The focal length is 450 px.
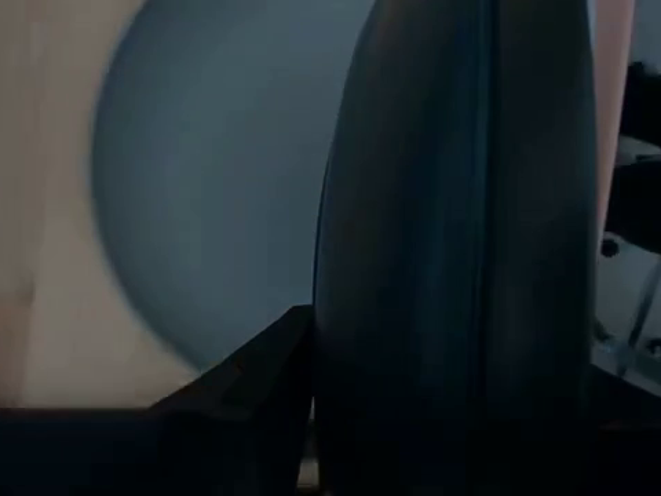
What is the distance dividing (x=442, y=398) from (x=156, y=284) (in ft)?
0.630

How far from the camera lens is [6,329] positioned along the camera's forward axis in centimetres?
21.8

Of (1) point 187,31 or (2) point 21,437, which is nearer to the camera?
(2) point 21,437

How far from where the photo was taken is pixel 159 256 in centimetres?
22.1

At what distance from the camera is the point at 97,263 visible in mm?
225

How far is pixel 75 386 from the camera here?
0.781 ft

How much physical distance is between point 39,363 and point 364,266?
0.225 metres

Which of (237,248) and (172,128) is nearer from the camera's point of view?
(172,128)

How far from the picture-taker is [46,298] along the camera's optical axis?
0.220m

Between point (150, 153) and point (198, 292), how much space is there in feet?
0.239

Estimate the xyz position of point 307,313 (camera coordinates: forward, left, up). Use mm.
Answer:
(100, 5, -15)

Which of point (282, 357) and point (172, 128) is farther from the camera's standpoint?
point (172, 128)

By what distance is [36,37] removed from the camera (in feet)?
0.630

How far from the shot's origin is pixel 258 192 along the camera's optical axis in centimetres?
24.2

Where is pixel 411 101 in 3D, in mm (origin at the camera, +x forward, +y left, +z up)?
(62, -11, 21)

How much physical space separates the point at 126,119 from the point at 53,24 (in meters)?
0.047

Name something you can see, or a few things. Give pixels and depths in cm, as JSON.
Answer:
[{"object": "dark plate", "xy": [459, 248], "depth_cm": 5.8}]

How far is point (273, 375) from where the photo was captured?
0.071 metres
